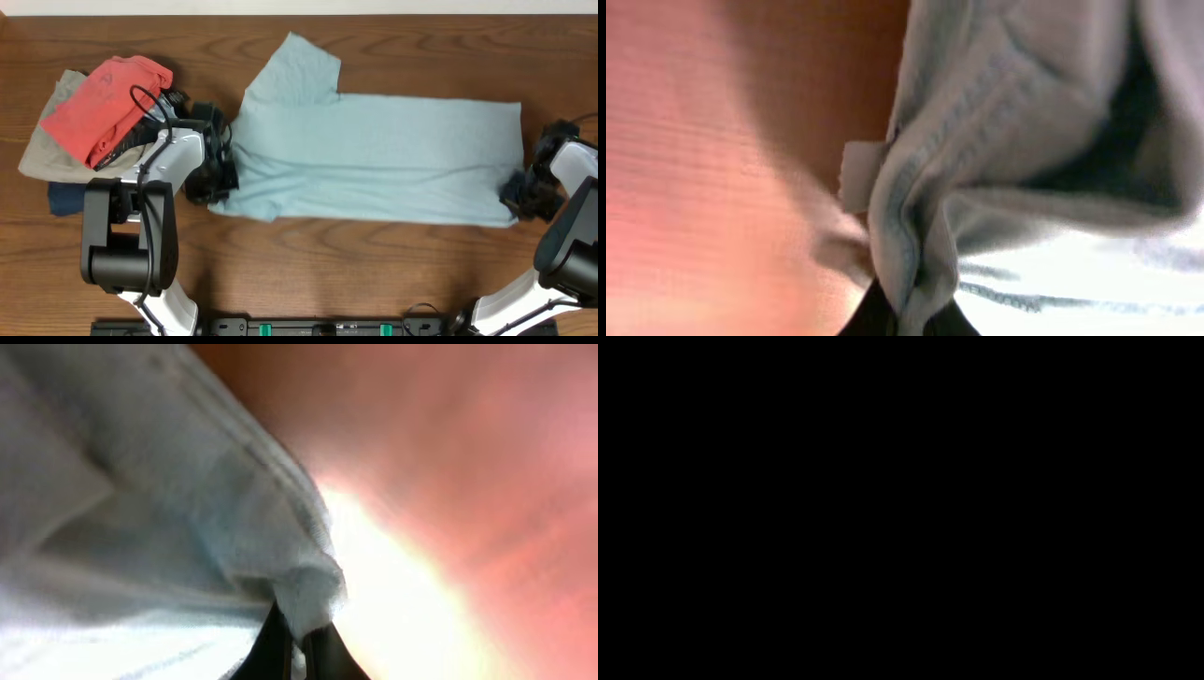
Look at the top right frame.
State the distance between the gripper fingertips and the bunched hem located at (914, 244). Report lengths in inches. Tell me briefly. Straight-line range from the fingertips to the bunched hem located at (914, 244): 0.4 inches.
